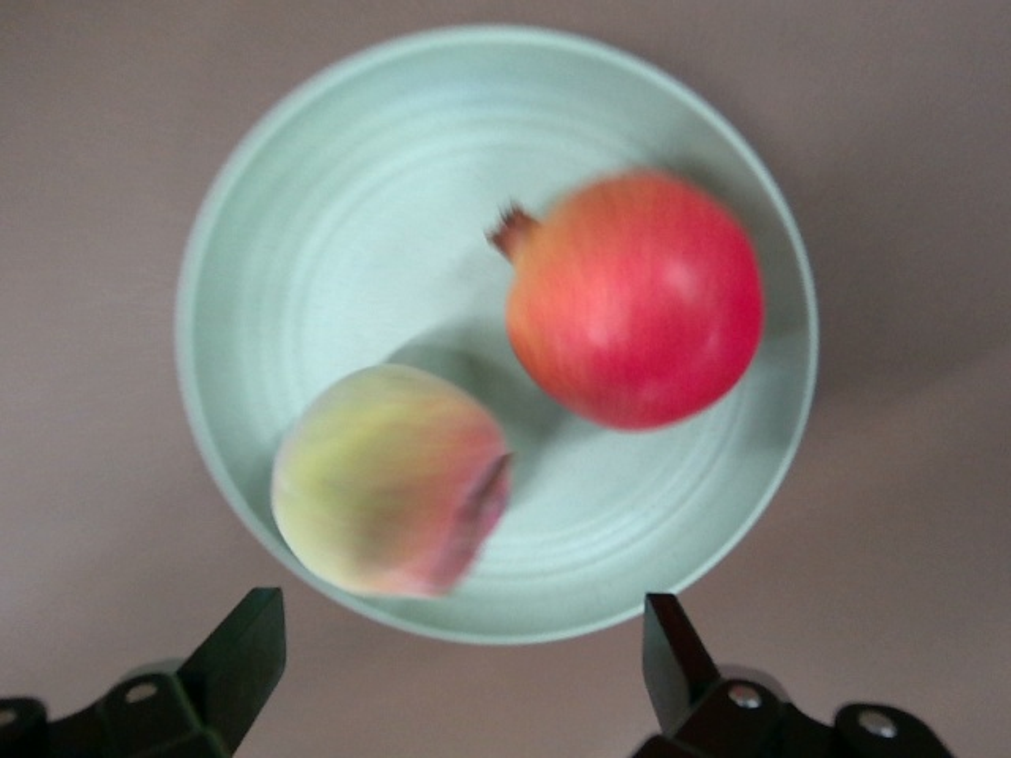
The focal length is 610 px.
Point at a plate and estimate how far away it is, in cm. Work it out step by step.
Location: (318, 237)
Edge pixels: (176, 335), (817, 335)
Apparent size = 817 − 176 = 641 px
Real size ≈ 22.9 cm
Distance from the camera = focal length × real size / apparent size = 610 × 22.9 / 641 = 21.8 cm
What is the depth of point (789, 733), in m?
0.099
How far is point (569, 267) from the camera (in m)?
0.165
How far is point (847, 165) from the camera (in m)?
0.217
